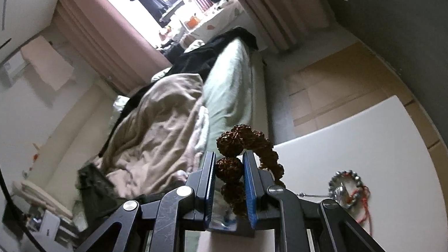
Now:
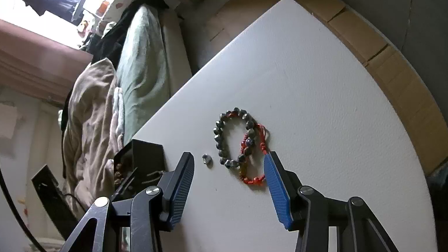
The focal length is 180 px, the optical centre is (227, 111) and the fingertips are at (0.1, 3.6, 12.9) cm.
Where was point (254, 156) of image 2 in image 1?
[355, 207]
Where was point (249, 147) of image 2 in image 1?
[356, 200]
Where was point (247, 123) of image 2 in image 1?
[358, 183]
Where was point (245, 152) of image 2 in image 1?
[352, 203]
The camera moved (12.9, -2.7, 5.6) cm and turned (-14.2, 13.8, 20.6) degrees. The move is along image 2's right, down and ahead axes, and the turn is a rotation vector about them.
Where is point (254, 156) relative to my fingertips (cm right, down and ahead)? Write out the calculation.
In image 1: (355, 207)
Lens distortion: too large to triangulate
Depth ~ 18.3 cm
Right of the camera = (x - centre x) * depth / focal length = (254 - 227) * 18.3 / 180 = 2.7 cm
Down from the camera = (y - centre y) * depth / focal length = (156 - 111) * 18.3 / 180 = 4.6 cm
Offset = (right, down, depth) - fingertips = (2.7, 4.6, 18.3) - (0.1, 3.6, 12.9) = (2.6, 1.0, 5.4) cm
Would the fingertips close on that exact spot? no
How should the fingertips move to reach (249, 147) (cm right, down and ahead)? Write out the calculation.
In image 1: (356, 200)
Lens distortion: too large to triangulate
Depth ~ 18.5 cm
Right of the camera = (x - centre x) * depth / focal length = (249 - 227) * 18.5 / 180 = 2.3 cm
Down from the camera = (y - centre y) * depth / focal length = (147 - 111) * 18.5 / 180 = 3.7 cm
Offset = (right, down, depth) - fingertips = (2.3, 3.7, 18.5) - (0.1, 3.6, 12.9) = (2.2, 0.1, 5.6) cm
Would the fingertips close on that exact spot? no
